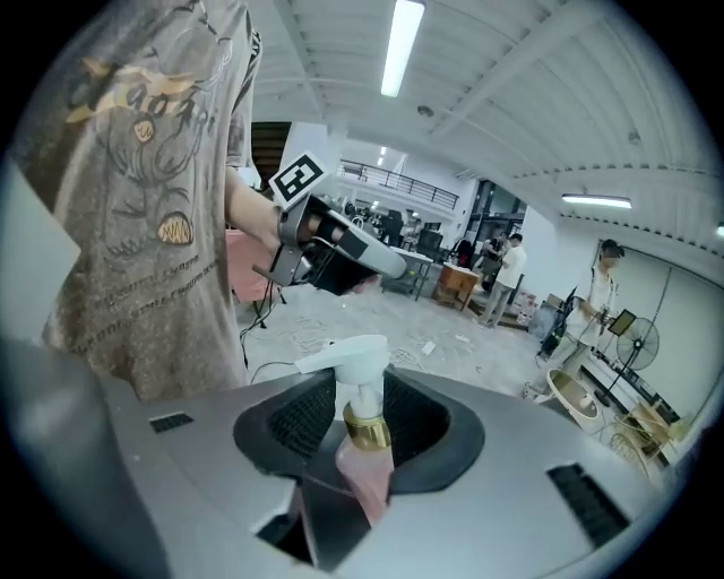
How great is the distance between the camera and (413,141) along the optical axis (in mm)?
2465

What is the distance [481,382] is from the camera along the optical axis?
4.389 ft

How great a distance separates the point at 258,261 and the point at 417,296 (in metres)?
2.724

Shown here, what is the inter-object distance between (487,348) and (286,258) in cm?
265.7

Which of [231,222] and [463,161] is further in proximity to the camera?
[463,161]

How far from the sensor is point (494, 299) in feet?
7.698

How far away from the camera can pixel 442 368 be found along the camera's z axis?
4.836 ft

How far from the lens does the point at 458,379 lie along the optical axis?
135.3cm

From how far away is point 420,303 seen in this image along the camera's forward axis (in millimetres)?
2920

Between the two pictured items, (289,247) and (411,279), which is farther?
(411,279)

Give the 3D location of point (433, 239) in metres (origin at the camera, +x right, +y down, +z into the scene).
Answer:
(1.641, -1.035, 3.602)

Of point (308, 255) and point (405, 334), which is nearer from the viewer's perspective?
point (308, 255)

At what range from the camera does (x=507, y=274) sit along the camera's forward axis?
84.02 inches

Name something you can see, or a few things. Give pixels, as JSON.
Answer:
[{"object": "pink pump bottle", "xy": [365, 459]}]

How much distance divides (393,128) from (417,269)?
2696mm

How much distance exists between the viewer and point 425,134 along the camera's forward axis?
2.303 meters

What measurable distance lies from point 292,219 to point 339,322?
5.624 feet

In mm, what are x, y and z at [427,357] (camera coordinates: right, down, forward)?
(667, 739, 1583)
